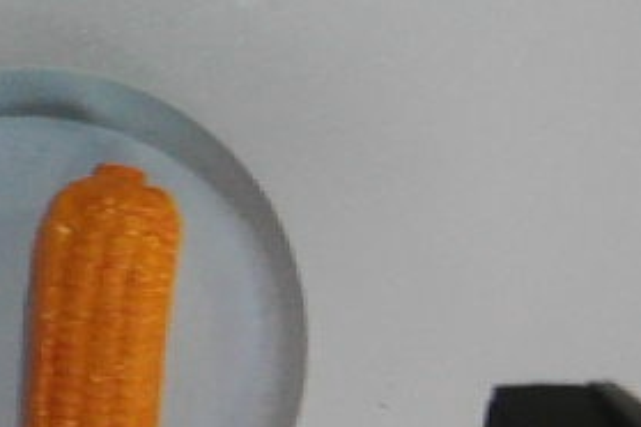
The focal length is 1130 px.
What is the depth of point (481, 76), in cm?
40.3
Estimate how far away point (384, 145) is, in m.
0.40
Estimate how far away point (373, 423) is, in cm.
37.7
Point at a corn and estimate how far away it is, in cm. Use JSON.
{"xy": [113, 228], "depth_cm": 34.1}
